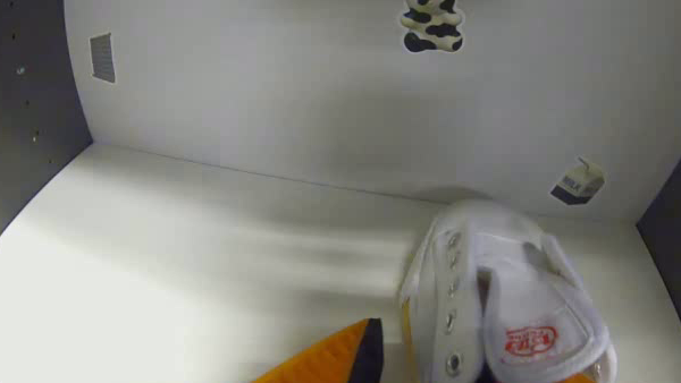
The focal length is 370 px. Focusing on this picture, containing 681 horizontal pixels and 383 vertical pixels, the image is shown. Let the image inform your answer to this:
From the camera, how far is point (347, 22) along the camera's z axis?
180 mm

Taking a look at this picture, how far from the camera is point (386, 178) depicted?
249 mm

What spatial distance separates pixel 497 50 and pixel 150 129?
264 millimetres

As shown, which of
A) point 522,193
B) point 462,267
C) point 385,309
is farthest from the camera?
point 522,193

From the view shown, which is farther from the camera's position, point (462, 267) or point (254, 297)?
point (254, 297)

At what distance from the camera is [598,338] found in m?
0.090

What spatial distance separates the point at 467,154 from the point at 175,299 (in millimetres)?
205

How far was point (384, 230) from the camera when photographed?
0.766 ft

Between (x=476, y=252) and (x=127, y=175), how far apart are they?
274mm

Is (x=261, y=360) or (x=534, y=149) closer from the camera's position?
(x=261, y=360)

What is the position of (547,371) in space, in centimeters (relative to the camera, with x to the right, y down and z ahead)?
(6.0, 6.6, 8.7)

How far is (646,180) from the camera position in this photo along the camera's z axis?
198mm

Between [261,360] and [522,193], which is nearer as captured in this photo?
[261,360]

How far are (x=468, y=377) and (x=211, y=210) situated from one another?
0.202m

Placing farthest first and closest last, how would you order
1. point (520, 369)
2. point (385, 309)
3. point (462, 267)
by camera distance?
point (385, 309)
point (462, 267)
point (520, 369)

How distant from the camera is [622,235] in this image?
0.220 m

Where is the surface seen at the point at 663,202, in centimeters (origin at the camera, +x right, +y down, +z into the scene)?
(23.7, 1.6, 19.4)

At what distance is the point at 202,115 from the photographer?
246 millimetres

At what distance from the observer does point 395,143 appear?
8.97 inches

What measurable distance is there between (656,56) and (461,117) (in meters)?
0.134

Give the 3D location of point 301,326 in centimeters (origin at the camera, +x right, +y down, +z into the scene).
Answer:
(-2.3, 8.0, 17.8)

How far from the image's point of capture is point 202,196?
255 millimetres

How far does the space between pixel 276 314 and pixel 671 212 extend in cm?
27.5
